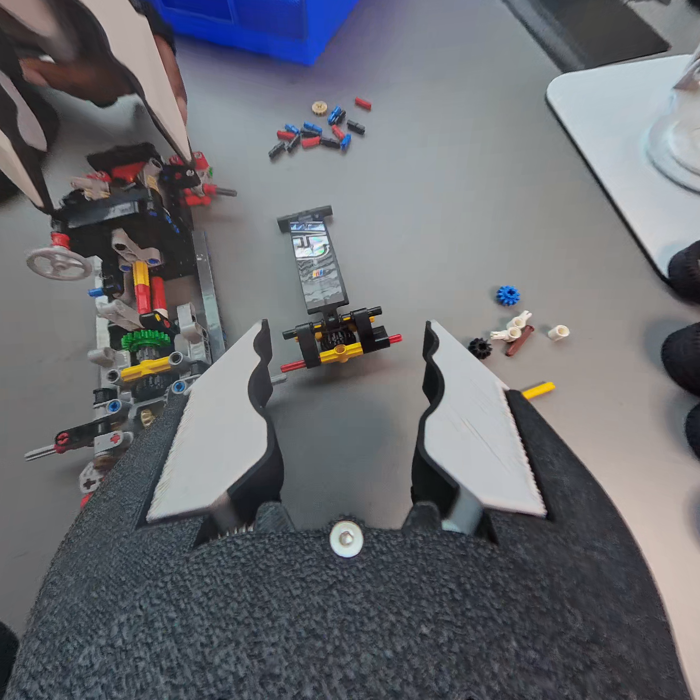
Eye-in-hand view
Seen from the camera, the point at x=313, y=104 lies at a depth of 10.1in.
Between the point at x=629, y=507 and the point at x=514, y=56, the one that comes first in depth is the point at x=629, y=507.
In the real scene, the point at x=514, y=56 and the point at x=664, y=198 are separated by 7.4in, point to point.
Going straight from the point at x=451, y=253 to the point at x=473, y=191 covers 2.3in.
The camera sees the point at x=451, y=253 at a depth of 8.1in.
